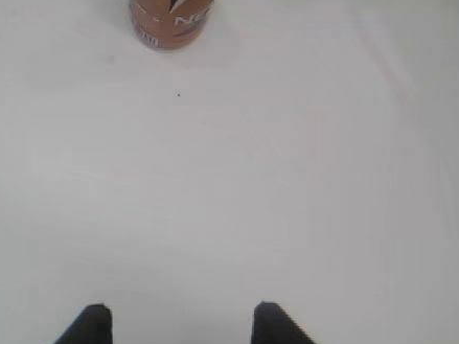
[request] What's the along-axis gap between the gripper tips and the coffee at (175, 7)?
Options: 22.9 centimetres | 12.7 centimetres
[reply] 22.9 centimetres
[request] Is the robot's tool lined up with the coffee at (175, 7), allowing 4 centimetres of error?
Options: Yes | No
[reply] No
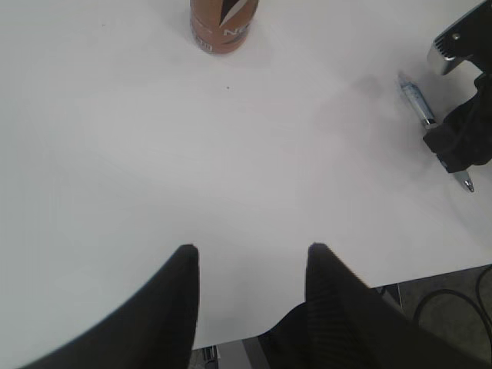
[request] What's the along-axis gap between the gripper tips and the coffee bottle?
Options: 53.8 centimetres | 35.2 centimetres | 15.1 centimetres | 23.0 centimetres
[reply] 23.0 centimetres
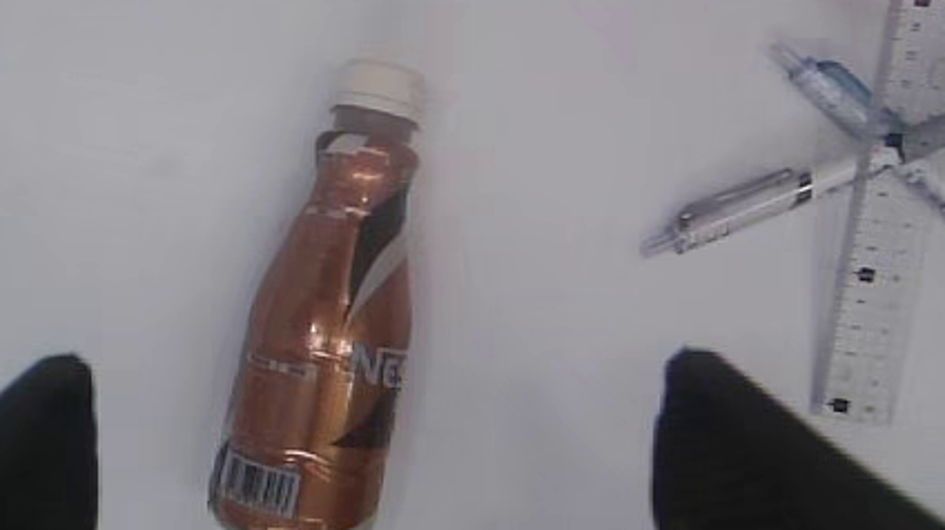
[request] What's the along-axis gap between the gripper tips and the coffee bottle?
Options: 20.7 centimetres | 29.1 centimetres | 14.7 centimetres | 40.9 centimetres
[reply] 20.7 centimetres
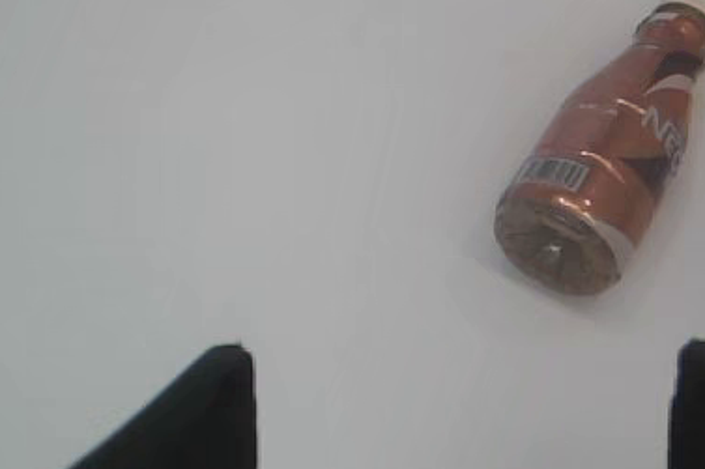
[request] What's the along-axis gap between the gripper tips and the coffee?
Options: 23.8 centimetres | 6.9 centimetres | 12.8 centimetres
[reply] 23.8 centimetres
